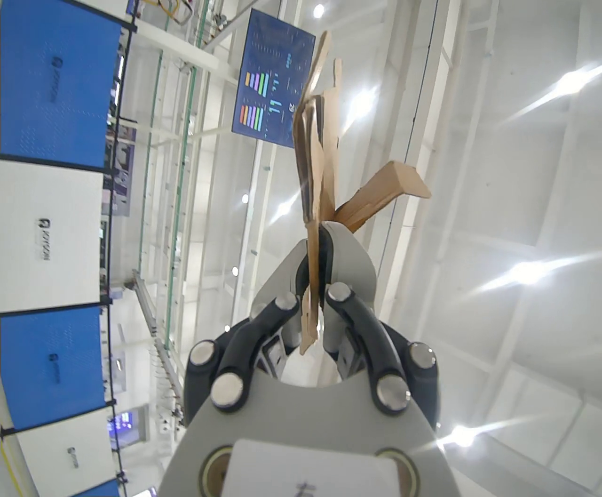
The camera sees point (499, 319) at a depth of 3.55 m.
Of the two, point (473, 390) and point (257, 233), the farther is point (257, 233).
The camera is separated from point (70, 122) by 1.91 m.
